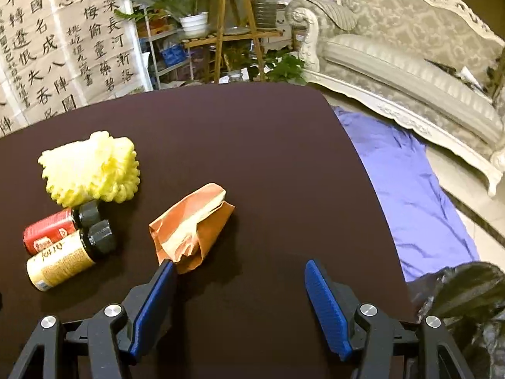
If the orange paper wrapper near [184, 234] and the red bottle near [49, 230] were packed into a tray keeping their left-to-right order from the photo, which end would the red bottle near [49, 230] go in, left or right?
=> Left.
Say someone nudges the red bottle near [49, 230] straight away from the middle of the picture. Would it slide left or right?
=> Left.
To centre the purple cloth near [430, 237] by trimming the frame, which side should I trim, right or left?
=> Left.
If you had to point to where the purple cloth near [430, 237] isn't, would you point right or left of centre?
=> Left.
